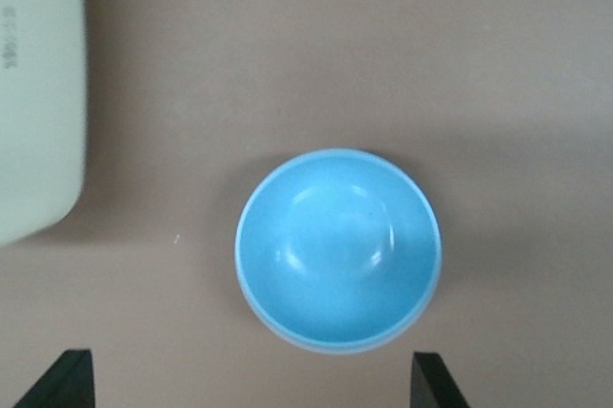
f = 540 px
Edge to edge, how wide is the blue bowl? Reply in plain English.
Side to side, the width of the blue bowl is about 5.6 inches.
